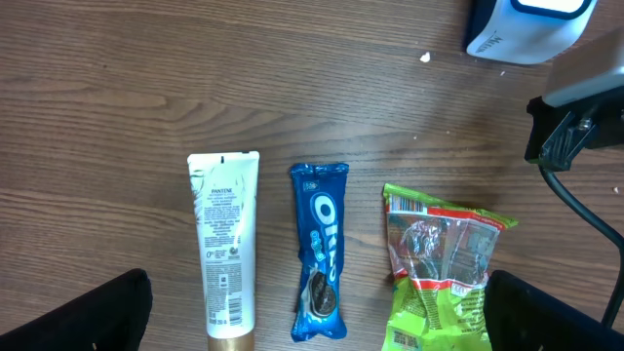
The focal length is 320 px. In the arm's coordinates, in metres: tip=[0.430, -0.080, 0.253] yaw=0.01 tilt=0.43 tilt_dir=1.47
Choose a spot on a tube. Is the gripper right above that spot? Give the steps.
Tube: at (224, 172)
Where the gripper would land: (301, 202)
Gap right in the picture ≈ -0.082 m
Gap up in the picture ≈ 0.031 m
Picture right, in the arm's axes = (cos(yaw), sin(yaw)) = (cos(0.01), sin(0.01)) = (1.000, 0.010)
Picture up, in the arm's axes = (-sin(yaw), cos(yaw)) = (-0.010, 1.000)
Move = gap right × picture right + gap up × picture up = -0.082 × (1.000, 0.010) + 0.031 × (-0.010, 1.000) = (-0.082, 0.030) m
New position = tip + move = (0.430, -0.080) + (-0.082, 0.030) = (0.348, -0.050) m
Distance to move = √((-0.082)² + 0.030²) = 0.087 m
Lined up (within 0.02 m)? 0.087 ≥ 0.02, so no
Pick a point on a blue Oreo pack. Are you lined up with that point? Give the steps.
Blue Oreo pack: at (319, 180)
Where the gripper would land: (301, 202)
Gap right in the picture ≈ 0.018 m
Gap up in the picture ≈ 0.023 m
Picture right, in the arm's axes = (cos(yaw), sin(yaw)) = (cos(0.01), sin(0.01)) = (1.000, 0.010)
Picture up, in the arm's axes = (-sin(yaw), cos(yaw)) = (-0.010, 1.000)
Move = gap right × picture right + gap up × picture up = 0.018 × (1.000, 0.010) + 0.023 × (-0.010, 1.000) = (0.018, 0.023) m
New position = tip + move = (0.430, -0.080) + (0.018, 0.023) = (0.448, -0.057) m
Distance to move = √(0.018² + 0.023²) = 0.029 m
Lined up (within 0.02 m)? 0.029 ≥ 0.02, so no
